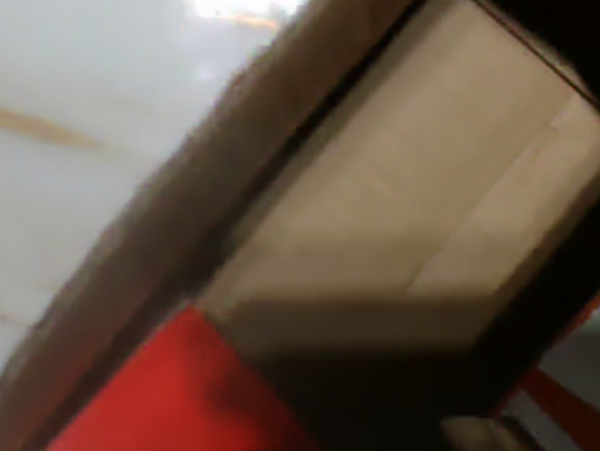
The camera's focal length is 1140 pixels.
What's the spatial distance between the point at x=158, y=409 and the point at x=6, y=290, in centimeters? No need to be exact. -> 15 centimeters.
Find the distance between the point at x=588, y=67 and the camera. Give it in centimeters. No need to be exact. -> 34 centimeters.
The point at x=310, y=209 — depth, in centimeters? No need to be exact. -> 34 centimeters.
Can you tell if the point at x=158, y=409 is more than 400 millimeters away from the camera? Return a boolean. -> False
